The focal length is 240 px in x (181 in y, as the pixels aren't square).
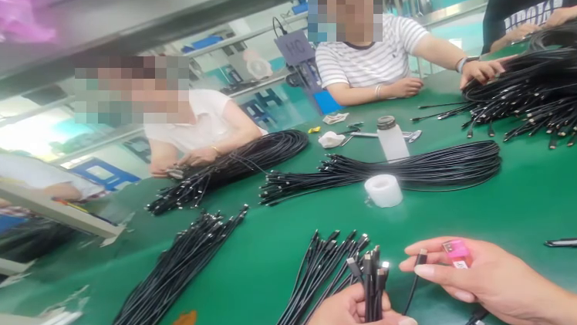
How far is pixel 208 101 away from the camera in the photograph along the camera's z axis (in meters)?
1.23

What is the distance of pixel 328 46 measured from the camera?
3.685 ft

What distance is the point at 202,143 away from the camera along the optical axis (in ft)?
4.17

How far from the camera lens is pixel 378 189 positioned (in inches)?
16.42

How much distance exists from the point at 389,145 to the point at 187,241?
0.51 meters

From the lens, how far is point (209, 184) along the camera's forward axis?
87.5cm

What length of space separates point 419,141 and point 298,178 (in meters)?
0.36

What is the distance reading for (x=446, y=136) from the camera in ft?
2.06

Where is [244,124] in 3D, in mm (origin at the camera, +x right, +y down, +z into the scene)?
(-160, -196, 1201)

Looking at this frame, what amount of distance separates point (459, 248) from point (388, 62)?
1.14 meters

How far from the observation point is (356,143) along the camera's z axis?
787 millimetres

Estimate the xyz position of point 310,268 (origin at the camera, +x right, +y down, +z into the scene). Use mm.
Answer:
(27, 221, 366)

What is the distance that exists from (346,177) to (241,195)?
15.25 inches

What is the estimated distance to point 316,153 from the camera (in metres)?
0.87

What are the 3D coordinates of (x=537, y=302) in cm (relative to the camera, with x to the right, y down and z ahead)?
(18.5, 13.8, 11.7)

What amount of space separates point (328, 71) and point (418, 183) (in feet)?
2.98

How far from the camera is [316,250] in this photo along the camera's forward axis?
39.7 cm
